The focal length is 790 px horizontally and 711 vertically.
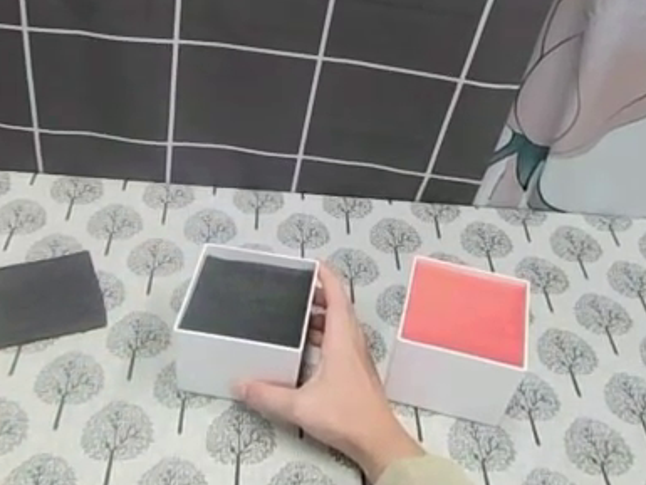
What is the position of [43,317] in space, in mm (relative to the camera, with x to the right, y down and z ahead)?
(-224, 65, 649)

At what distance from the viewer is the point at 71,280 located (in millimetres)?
679

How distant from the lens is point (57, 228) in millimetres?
717

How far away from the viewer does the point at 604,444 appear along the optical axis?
2.071ft

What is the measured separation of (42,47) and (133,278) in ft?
0.766

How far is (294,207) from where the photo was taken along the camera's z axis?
30.43 inches

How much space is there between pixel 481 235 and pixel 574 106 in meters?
0.162

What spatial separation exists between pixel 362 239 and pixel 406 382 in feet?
0.581

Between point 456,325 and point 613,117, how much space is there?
279 millimetres

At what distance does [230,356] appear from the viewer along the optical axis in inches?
23.19

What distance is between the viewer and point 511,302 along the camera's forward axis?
2.010 ft

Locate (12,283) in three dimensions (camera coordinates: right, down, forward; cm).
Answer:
(-25.8, 3.7, 66.6)

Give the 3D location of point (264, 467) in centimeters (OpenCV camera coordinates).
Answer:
(-4.1, 17.0, 58.8)

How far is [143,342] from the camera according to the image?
648mm

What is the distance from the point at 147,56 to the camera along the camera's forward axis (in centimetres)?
66.5

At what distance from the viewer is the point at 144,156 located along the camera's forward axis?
750mm
